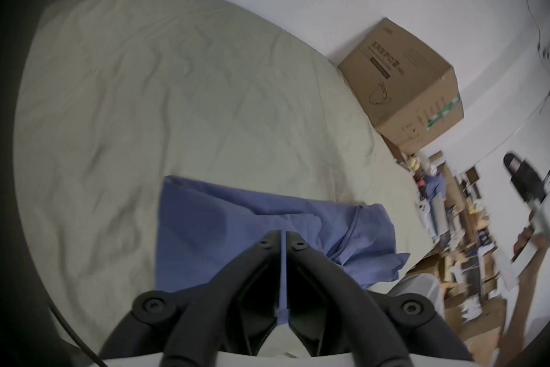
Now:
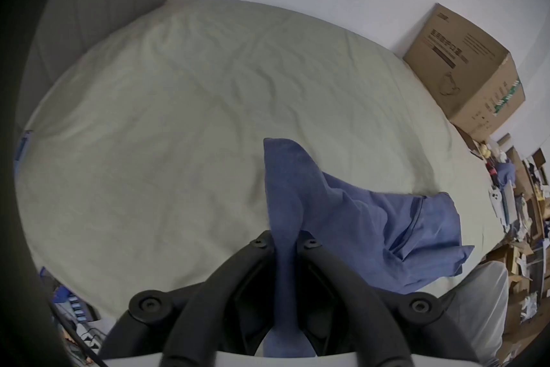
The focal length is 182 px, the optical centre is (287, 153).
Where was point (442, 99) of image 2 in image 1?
[371, 108]
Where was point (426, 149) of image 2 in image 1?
[338, 151]
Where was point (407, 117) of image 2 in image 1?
[320, 116]
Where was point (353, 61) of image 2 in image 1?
[272, 54]
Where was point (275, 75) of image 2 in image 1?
[167, 52]
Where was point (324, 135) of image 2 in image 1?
[193, 117]
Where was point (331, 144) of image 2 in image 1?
[199, 127]
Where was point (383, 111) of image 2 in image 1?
[288, 104]
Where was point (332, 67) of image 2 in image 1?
[242, 54]
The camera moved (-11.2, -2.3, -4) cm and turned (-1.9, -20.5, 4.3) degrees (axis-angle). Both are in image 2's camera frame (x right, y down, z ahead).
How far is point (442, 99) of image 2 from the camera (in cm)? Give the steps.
Match in image 1: (371, 108)
Lens distortion: too large to triangulate
Estimated depth: about 68.6 cm
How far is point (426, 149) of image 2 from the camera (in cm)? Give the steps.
Match in image 1: (338, 151)
Lens distortion: too large to triangulate
Estimated depth: about 40.9 cm
